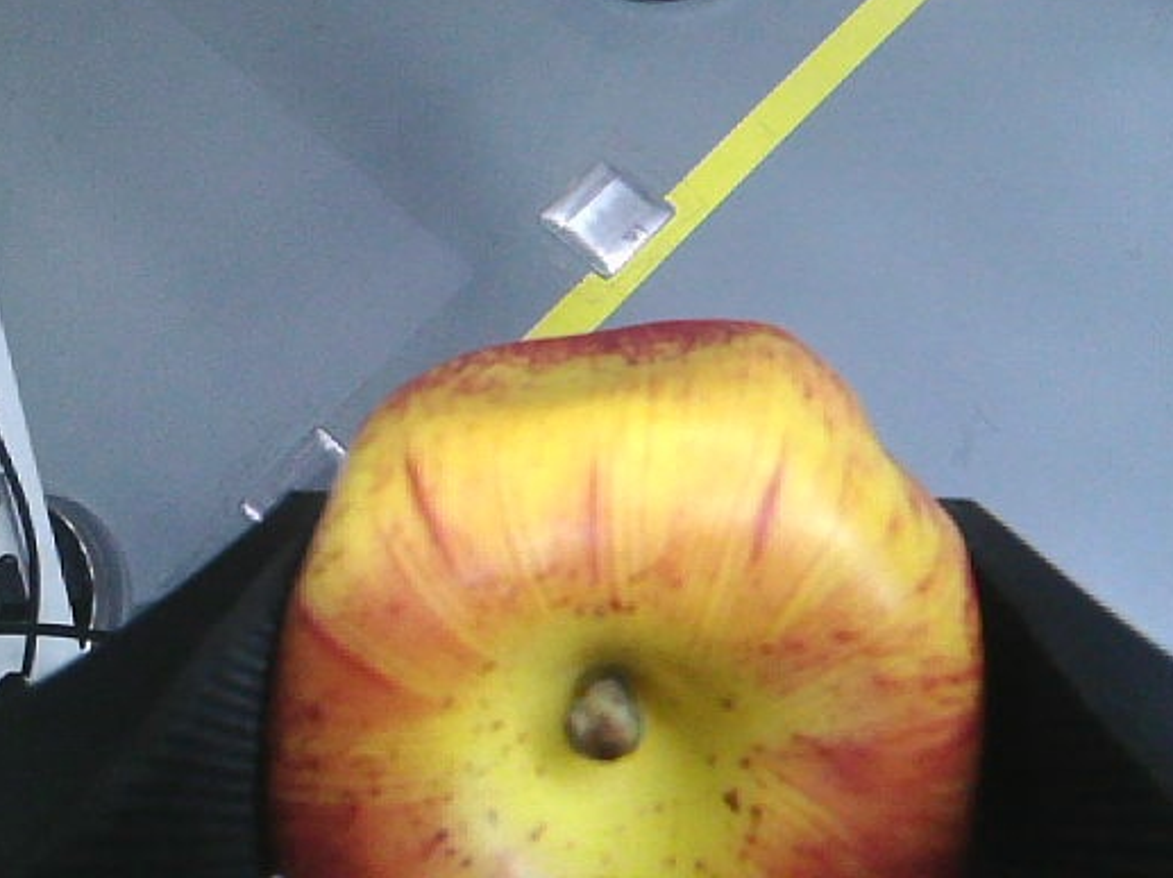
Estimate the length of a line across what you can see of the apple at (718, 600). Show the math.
Real span ~ 6.0 cm
Endpoints: (291, 600), (974, 600)
Span in pixels = 974 - 291 = 683 px
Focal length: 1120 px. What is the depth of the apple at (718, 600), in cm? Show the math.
Distance from the camera = focal length * real span / span in pixels = 1120 * 6.0 / 683 = 9.8 cm
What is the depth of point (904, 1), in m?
1.377
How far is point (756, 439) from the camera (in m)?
0.097
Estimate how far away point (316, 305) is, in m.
1.292
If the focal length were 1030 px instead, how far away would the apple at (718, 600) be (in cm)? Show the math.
Distance from the camera = focal length * real span / span in pixels = 1030 * 6.0 / 683 = 9.0 cm
